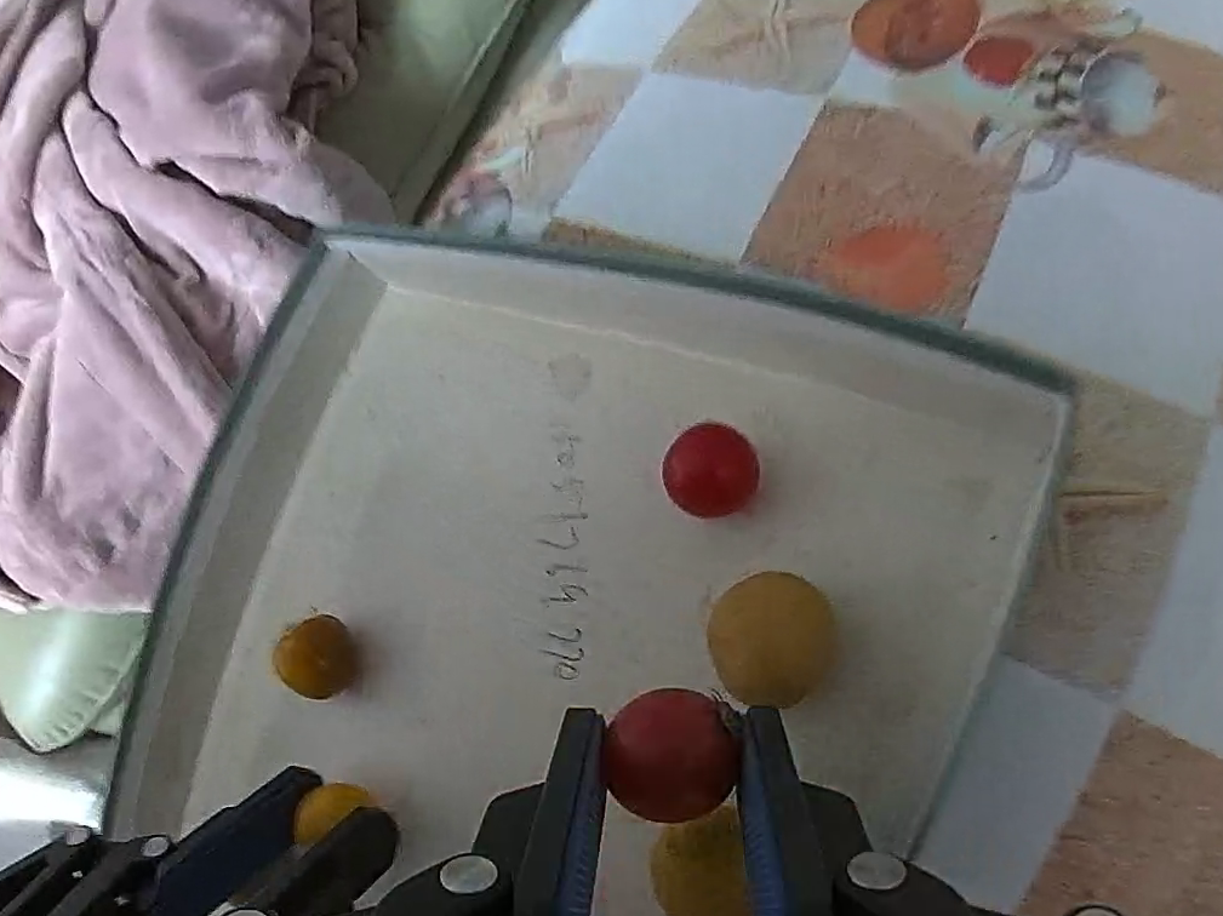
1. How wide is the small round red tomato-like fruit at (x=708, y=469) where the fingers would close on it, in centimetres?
2.0
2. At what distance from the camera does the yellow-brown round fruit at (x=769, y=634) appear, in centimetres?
13.1
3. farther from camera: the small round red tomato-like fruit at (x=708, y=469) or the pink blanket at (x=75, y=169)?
pink blanket
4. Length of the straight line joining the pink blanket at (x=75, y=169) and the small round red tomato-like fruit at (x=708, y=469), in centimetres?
52.4
